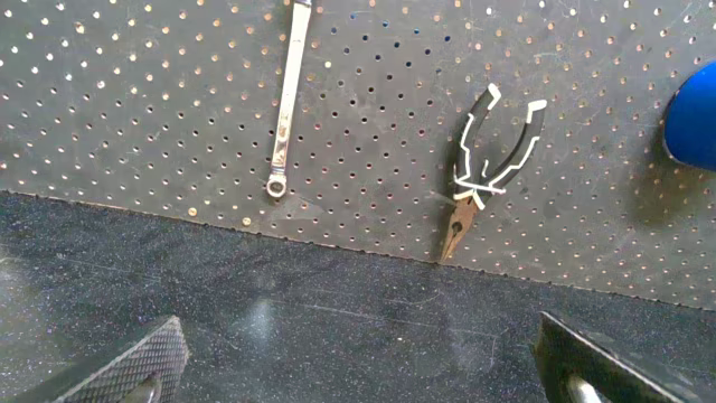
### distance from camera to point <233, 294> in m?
0.289

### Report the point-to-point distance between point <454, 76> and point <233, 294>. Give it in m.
0.253

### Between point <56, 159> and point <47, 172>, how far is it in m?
0.018

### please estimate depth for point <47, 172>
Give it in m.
0.330

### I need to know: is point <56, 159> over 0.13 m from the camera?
yes

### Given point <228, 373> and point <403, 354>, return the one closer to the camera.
point <228, 373>

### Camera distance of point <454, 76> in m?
0.299

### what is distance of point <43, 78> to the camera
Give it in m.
0.296

